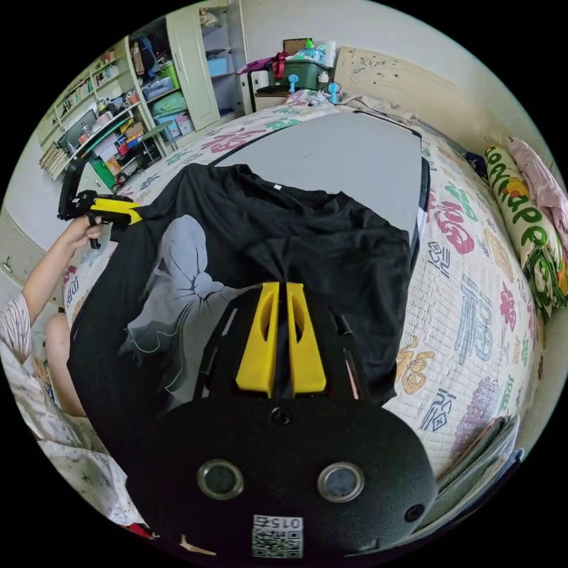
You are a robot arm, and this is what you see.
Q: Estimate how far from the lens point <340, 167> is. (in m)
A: Close to 0.353 m.
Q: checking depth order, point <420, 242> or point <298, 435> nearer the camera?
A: Point <298, 435> is closer to the camera.
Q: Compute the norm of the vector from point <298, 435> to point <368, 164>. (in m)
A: I'd say 0.563 m.
